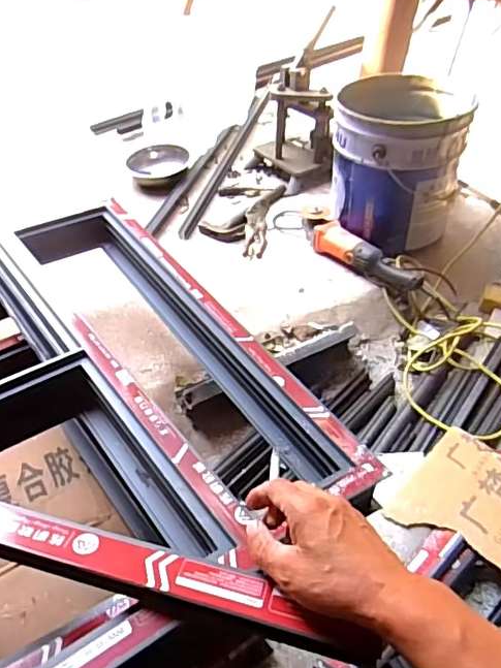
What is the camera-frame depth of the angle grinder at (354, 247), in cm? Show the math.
Edges: (301, 212), (417, 290)
Actual span parallel to the image plane ≈ 31.0 cm
Span in pixels = √((417 − 301)² + (290 − 212)²) = 140 px
Focal length ≈ 580 px
Depth = focal length × actual span / span in pixels = 580 × 31.0 / 140 = 128.4 cm
